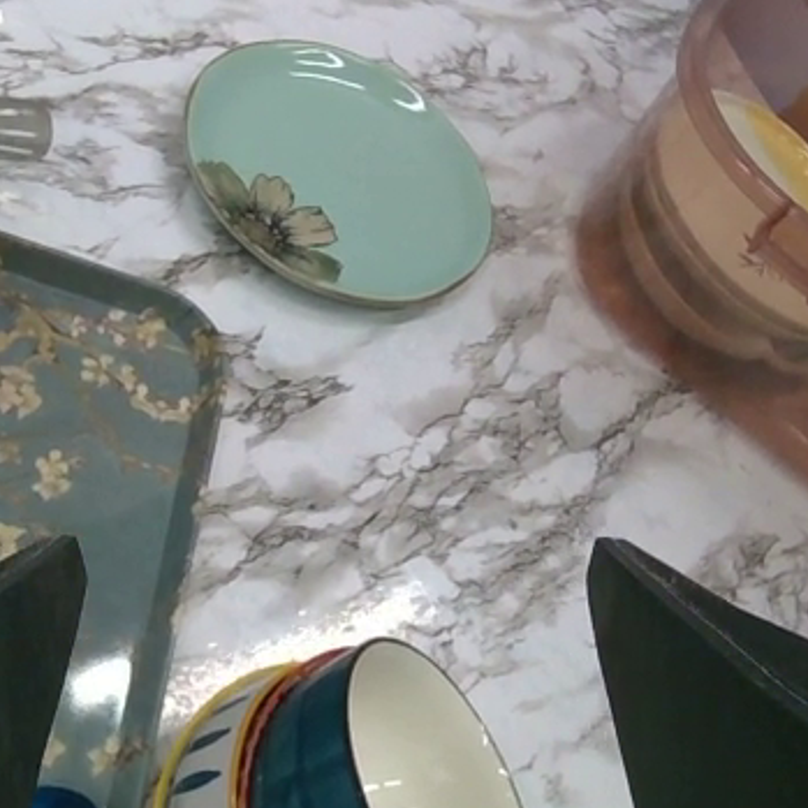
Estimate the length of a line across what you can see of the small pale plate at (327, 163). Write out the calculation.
True size: about 19.8 cm
Opposite edges: (221, 58), (452, 289)
Size in the image = sqrt((452 - 221)^2 + (289 - 58)^2) = 327 px
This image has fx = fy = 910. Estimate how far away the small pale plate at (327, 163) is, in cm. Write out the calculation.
Depth = focal length * true size / size in the image = 910 * 19.8 / 327 = 55.1 cm
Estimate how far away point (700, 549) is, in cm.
56.0
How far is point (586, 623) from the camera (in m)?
0.501
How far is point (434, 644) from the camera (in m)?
0.456
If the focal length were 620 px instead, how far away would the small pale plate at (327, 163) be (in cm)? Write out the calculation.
Depth = focal length * true size / size in the image = 620 * 19.8 / 327 = 37.5 cm
